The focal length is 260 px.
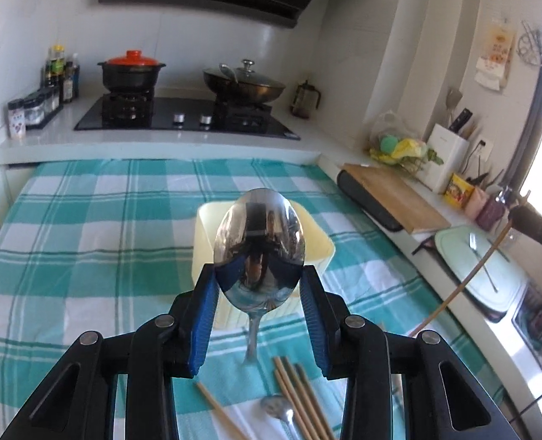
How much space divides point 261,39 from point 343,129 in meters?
0.59

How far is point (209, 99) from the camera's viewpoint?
1.11 meters

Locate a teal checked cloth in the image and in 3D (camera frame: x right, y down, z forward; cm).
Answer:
(92, 230), at (-32.3, 2.4, 39.2)

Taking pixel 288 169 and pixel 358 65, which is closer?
pixel 288 169

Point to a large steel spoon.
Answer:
(259, 247)

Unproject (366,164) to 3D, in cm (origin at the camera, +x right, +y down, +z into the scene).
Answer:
(34.8, -19.7, 88.3)

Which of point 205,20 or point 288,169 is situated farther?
point 205,20

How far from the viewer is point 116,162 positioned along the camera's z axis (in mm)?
578

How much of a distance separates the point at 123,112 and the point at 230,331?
2.485 ft

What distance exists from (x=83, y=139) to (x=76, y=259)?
1.276ft

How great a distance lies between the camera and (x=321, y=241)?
354 mm

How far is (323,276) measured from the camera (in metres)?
0.46

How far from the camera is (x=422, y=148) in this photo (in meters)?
0.83

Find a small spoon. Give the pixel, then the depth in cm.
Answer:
(279,409), 25.7 cm

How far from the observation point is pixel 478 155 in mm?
769

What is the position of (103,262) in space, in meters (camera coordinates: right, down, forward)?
(-0.266, 0.072, 0.352)

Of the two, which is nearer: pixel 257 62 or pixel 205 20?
pixel 205 20

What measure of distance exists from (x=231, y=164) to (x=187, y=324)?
0.67m

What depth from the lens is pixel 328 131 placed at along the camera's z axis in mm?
1132

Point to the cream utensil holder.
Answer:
(321, 251)

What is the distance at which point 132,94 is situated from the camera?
2.338 ft
